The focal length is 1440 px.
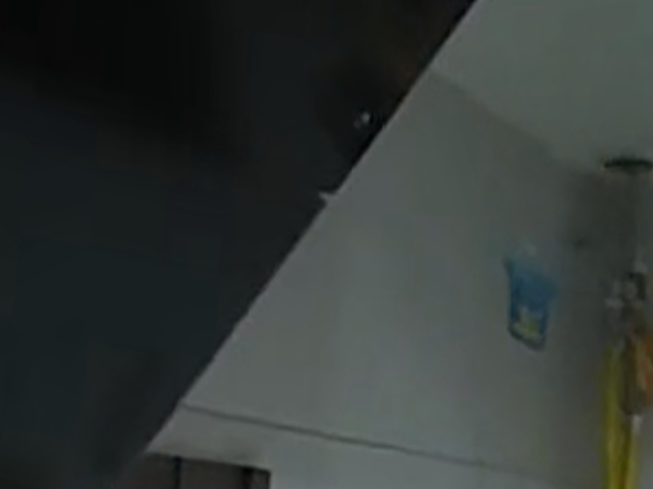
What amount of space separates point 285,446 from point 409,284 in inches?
8.26

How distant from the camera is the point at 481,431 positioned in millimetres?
1590

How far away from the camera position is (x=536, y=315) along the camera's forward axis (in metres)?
1.572

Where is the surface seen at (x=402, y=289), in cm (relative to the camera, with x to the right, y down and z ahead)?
(6.9, 4.1, 130.2)

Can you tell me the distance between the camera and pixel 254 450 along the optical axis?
1158 mm

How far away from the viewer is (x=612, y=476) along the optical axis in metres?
1.576

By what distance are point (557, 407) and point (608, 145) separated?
32.2 cm

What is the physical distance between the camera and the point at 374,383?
128.2cm

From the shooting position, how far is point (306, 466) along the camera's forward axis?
47.90 inches

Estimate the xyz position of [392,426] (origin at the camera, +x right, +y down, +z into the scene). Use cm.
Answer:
(6.1, 17.0, 133.4)

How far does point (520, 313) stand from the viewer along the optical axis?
5.071ft

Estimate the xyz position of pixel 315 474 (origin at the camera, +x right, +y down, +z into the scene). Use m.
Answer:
(-0.010, 0.199, 1.231)

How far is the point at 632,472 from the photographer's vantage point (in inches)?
62.68

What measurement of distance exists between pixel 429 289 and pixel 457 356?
131mm

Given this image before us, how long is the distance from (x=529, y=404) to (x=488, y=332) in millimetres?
181

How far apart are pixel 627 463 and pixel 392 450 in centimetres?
39.2

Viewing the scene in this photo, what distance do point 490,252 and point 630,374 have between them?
262 millimetres

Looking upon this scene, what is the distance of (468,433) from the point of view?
156.4 centimetres
